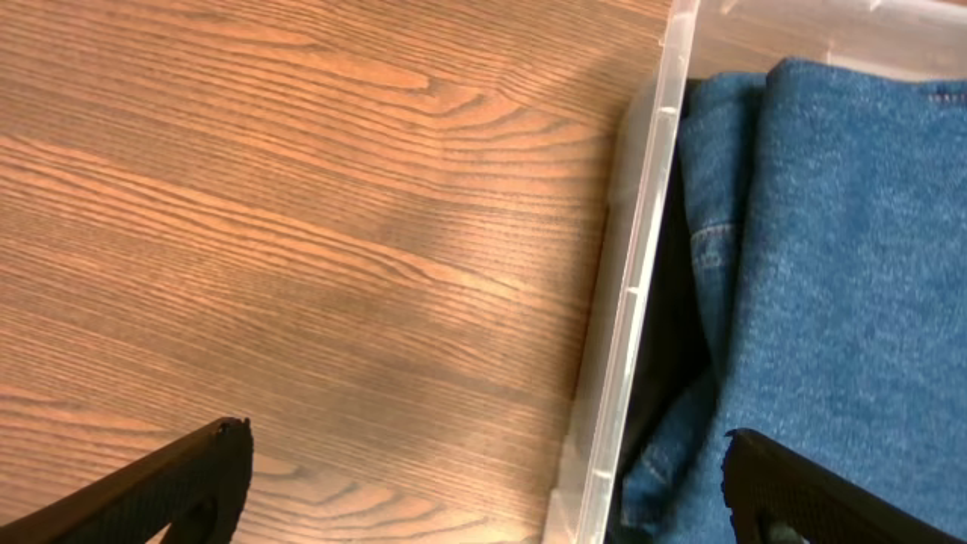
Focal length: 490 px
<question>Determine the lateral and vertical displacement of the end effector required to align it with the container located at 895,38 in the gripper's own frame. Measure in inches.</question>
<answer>8.1 inches to the right; 2.8 inches up</answer>
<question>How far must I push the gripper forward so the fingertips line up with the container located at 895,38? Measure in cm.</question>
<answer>20.0 centimetres</answer>
